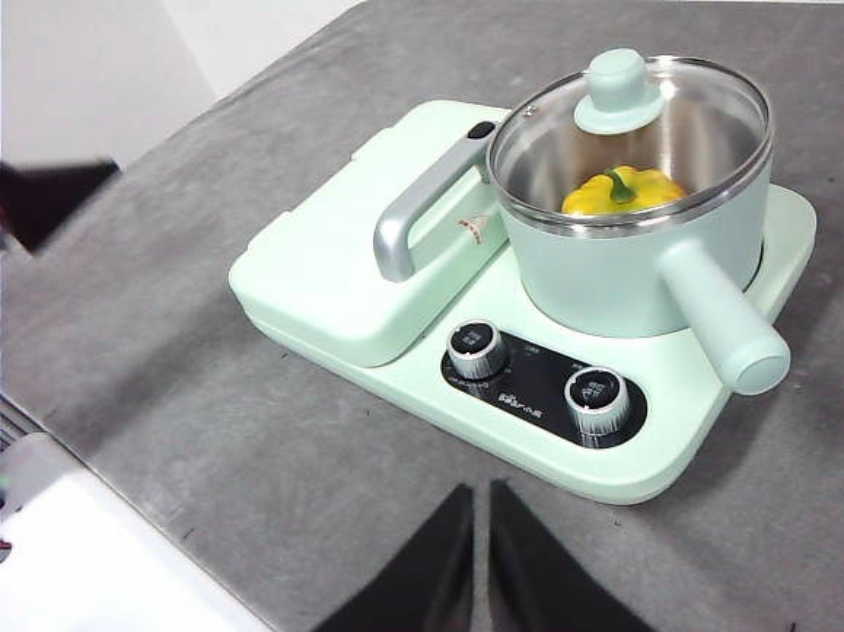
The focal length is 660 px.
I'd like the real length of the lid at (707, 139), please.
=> I make the lid at (707, 139) about 0.155 m.
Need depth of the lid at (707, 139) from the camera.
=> Approximately 0.390 m.
